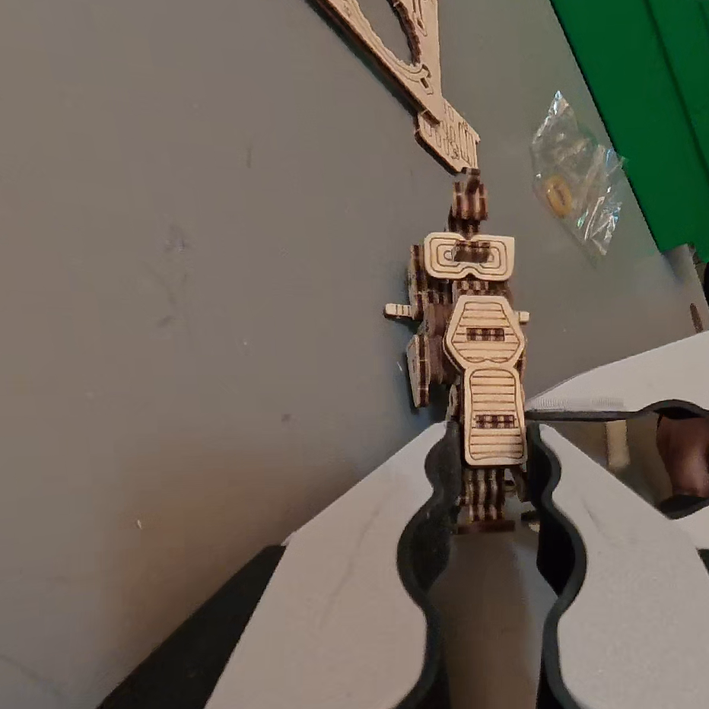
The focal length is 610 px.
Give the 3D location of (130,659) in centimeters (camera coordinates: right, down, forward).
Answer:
(-3.5, 5.0, 10.1)

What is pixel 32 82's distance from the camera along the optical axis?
133 mm

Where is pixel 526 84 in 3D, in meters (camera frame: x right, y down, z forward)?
(0.090, -0.129, 0.328)

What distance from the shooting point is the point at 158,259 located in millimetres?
135

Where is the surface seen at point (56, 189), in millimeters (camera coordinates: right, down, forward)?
(-47, -24, 127)

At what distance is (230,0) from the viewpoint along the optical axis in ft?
0.591

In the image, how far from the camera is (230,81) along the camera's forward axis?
169 millimetres

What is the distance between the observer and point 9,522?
99mm

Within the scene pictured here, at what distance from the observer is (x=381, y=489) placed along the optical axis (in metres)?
0.107

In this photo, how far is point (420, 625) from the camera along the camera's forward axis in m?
0.075

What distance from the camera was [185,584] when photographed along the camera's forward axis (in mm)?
111

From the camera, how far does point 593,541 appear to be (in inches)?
3.36
